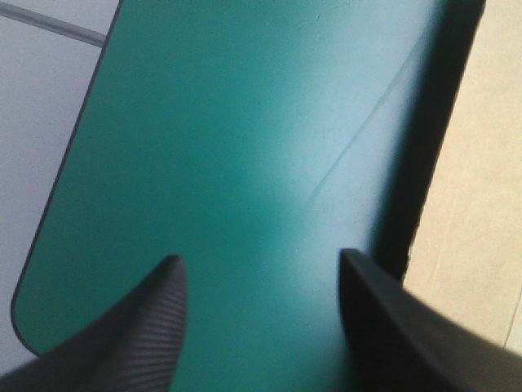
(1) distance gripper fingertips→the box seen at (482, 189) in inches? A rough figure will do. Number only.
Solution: 7
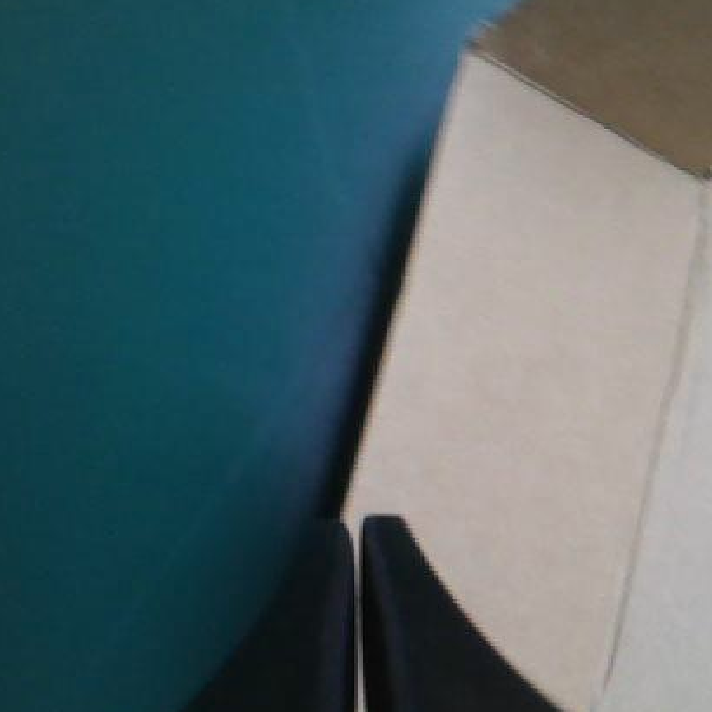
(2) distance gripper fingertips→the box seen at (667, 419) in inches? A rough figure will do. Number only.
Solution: 7
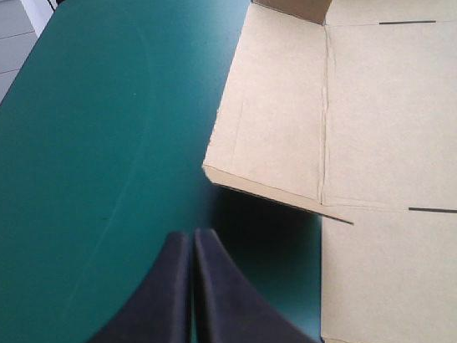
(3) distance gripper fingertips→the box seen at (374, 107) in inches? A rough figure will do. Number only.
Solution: 12
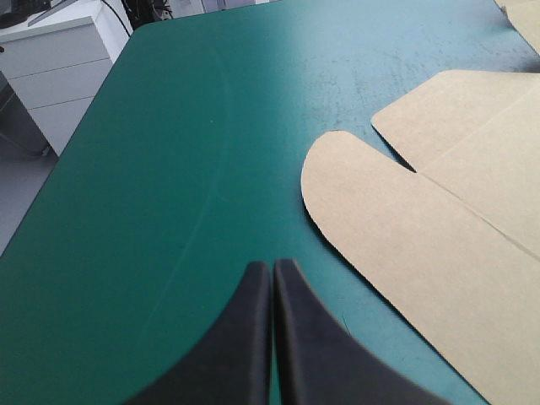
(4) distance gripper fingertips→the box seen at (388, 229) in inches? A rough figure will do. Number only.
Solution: 9
